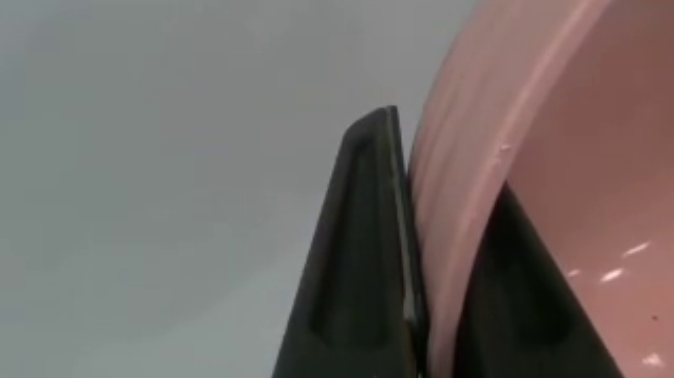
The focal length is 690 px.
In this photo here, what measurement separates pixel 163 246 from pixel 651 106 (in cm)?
20.5

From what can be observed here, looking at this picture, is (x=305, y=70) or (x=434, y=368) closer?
(x=434, y=368)

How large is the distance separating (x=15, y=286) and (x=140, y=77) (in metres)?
0.104

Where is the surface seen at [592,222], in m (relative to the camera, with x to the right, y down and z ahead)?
(0.058, 0.008, 0.154)

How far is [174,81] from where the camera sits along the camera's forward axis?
23.6 centimetres

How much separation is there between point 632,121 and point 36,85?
0.561ft

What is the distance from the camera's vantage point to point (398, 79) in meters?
0.282

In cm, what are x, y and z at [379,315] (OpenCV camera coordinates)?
(0.5, 1.4, 7.8)

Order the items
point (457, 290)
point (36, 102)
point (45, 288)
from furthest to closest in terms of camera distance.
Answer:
point (45, 288), point (36, 102), point (457, 290)

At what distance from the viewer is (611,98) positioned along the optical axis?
0.142 metres

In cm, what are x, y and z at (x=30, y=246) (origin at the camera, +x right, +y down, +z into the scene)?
(-11.3, 2.1, 26.0)

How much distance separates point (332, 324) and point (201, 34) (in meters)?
0.169

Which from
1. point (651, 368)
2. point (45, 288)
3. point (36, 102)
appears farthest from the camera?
point (45, 288)

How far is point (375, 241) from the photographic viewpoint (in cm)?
8.8

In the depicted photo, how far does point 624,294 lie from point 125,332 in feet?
0.769

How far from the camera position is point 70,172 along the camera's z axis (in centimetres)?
24.4

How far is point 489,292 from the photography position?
0.269 ft

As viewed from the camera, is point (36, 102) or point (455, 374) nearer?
point (455, 374)

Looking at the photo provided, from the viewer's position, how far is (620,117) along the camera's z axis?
145mm

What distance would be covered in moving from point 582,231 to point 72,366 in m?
0.253

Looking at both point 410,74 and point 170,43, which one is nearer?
point 170,43

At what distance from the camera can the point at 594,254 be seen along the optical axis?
15.7 cm

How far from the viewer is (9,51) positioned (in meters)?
0.204
